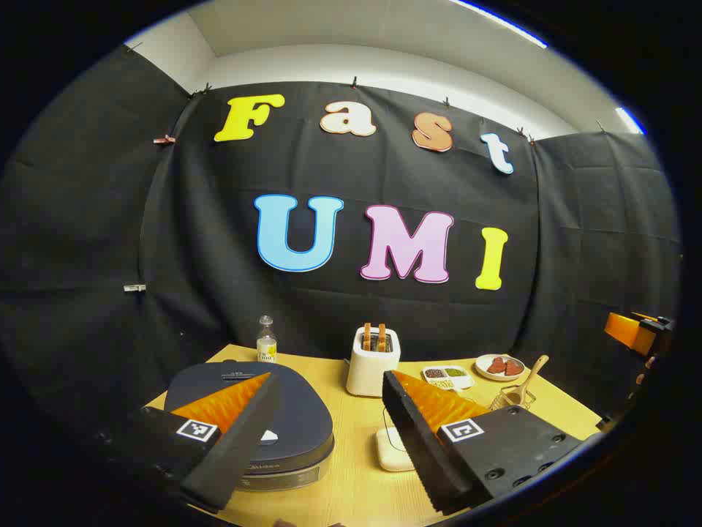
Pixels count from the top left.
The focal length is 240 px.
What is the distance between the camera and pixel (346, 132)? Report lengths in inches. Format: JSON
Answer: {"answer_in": 32.3}
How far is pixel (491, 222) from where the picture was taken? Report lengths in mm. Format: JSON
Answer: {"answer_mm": 865}
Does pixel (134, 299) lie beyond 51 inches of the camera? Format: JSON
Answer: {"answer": false}
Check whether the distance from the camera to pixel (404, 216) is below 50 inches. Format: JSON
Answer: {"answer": true}
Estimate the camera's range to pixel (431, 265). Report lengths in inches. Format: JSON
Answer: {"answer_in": 32.9}
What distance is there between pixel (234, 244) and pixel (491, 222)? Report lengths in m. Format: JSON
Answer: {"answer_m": 1.041}
